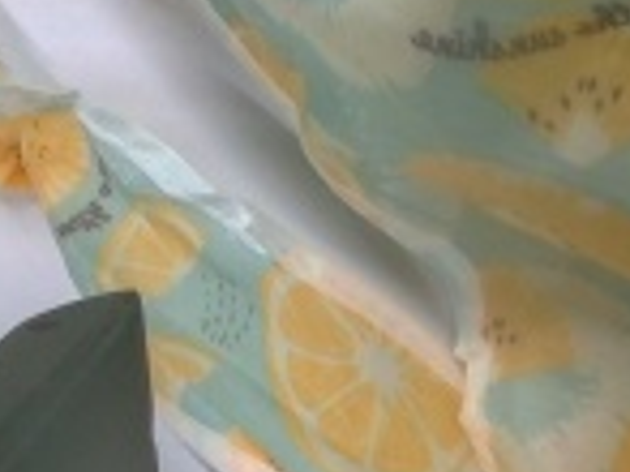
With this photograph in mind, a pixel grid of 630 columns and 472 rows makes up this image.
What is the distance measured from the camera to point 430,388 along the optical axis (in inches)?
6.70

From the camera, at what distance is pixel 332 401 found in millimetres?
170

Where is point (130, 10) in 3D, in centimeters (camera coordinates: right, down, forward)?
(-4.2, -5.3, 23.2)

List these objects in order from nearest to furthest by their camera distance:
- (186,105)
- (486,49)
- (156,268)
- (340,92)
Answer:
(486,49) → (340,92) → (156,268) → (186,105)

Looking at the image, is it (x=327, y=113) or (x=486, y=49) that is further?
(x=327, y=113)

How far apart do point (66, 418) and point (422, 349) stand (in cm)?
10.3

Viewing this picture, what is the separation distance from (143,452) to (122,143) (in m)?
0.100

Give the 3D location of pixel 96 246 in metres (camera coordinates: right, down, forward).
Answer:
(-0.043, 0.002, 0.196)

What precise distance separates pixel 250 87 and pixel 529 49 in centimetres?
10.7

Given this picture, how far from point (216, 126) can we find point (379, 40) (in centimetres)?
9.8

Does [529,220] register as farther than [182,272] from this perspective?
No

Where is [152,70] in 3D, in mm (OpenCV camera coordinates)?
(-36, -38, 224)

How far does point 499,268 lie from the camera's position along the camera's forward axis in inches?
6.50

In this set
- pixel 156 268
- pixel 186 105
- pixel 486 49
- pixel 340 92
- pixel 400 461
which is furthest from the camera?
pixel 186 105

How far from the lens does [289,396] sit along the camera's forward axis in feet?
0.565

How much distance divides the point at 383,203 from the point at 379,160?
0.077 feet

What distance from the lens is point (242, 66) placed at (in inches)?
8.49

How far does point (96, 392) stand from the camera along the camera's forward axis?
86 millimetres

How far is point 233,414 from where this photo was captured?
0.174m

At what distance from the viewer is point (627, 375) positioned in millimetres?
158

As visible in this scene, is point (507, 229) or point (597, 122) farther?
point (507, 229)

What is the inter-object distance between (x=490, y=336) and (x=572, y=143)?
0.176 feet

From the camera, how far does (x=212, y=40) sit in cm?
22.2
